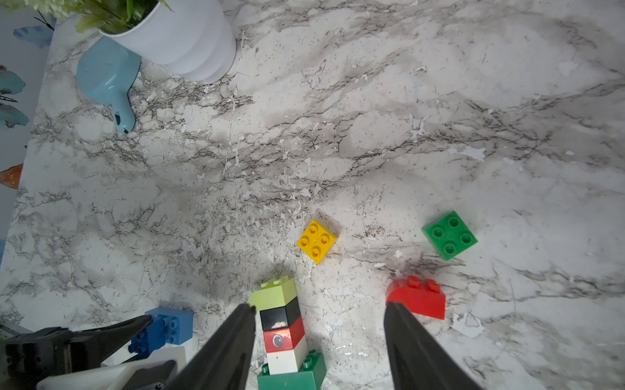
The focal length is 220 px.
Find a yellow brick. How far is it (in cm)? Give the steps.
Location: (316, 240)
Edge pixels: (306, 254), (325, 228)
Size in the image = sqrt((325 - 306)**2 + (254 - 228)**2) = 32 px
Real size ~ 3.3 cm
Depth = focal length * real size / size in the image = 220 * 3.3 / 32 = 22.7 cm
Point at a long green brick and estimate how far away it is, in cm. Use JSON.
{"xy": [293, 377], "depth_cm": 21.2}
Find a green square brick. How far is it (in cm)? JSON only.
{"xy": [450, 235], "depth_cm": 20.0}
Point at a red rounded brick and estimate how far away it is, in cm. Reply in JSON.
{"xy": [418, 298], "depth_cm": 19.2}
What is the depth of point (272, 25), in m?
0.313
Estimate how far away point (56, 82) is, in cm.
46.0
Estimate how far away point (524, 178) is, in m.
0.207
